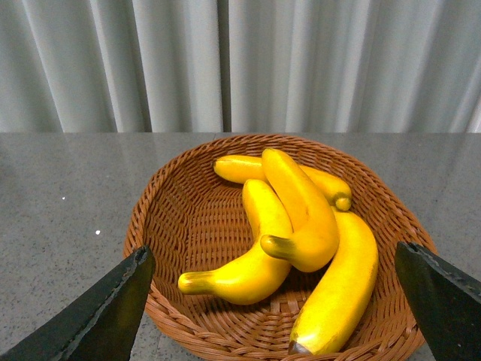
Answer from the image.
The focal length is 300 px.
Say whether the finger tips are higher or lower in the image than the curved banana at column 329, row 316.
Higher
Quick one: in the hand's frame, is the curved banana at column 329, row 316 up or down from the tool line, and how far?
115 mm down
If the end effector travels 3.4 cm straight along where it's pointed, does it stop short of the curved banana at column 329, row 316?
Yes
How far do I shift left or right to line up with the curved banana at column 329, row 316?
54 mm to the right
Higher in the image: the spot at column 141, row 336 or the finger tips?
The finger tips
